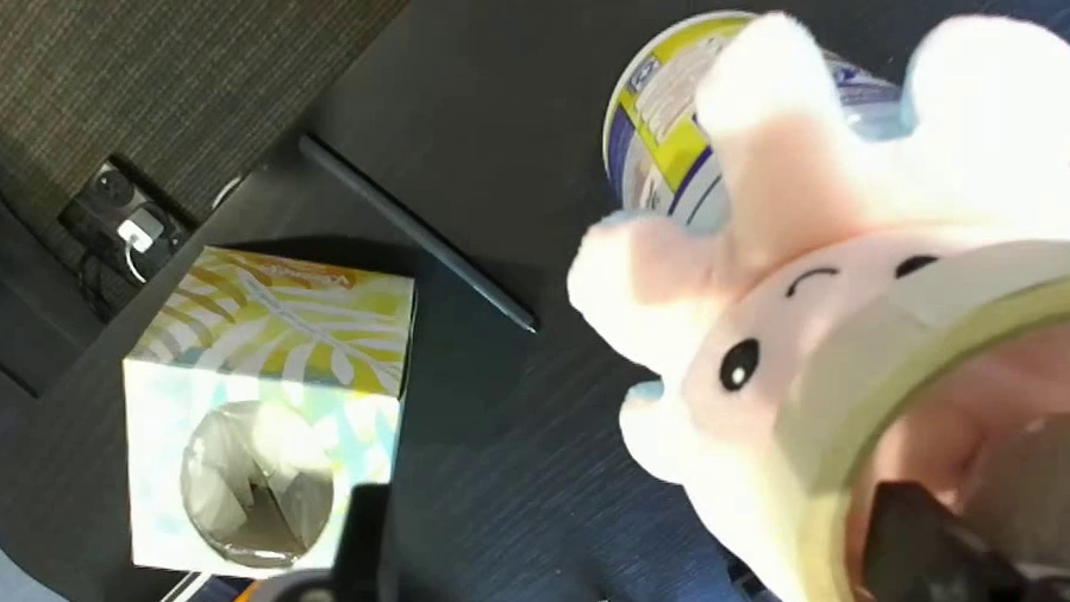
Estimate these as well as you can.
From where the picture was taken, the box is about 36.8 cm away.
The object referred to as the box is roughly 16.3 cm long.
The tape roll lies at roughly 13.6 cm from the camera.
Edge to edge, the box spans 11.3 cm.
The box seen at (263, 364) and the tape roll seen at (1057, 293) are 29.3 cm apart.
